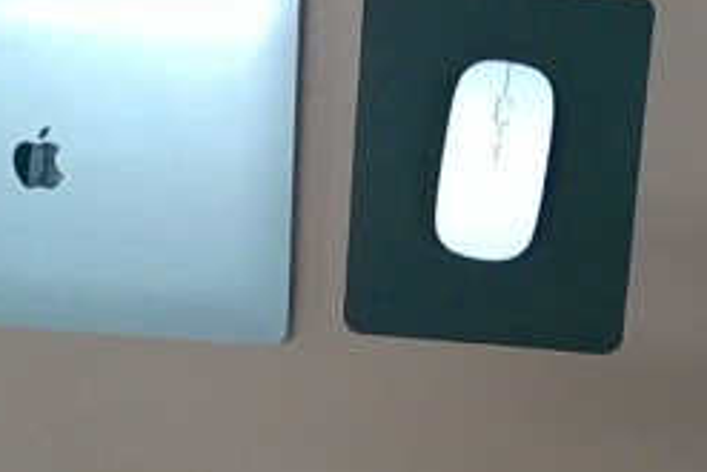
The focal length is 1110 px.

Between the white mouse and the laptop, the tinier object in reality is the white mouse.
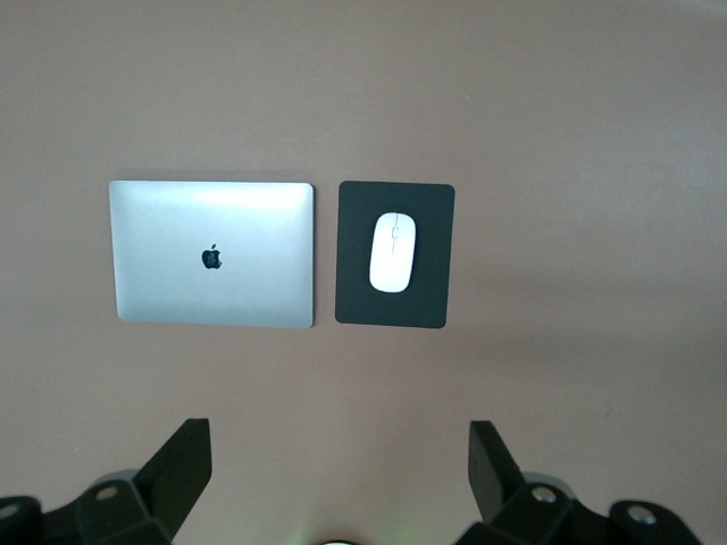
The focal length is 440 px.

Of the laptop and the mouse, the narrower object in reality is the mouse.
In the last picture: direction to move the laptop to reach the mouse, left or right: right
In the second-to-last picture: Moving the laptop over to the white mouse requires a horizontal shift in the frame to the right.
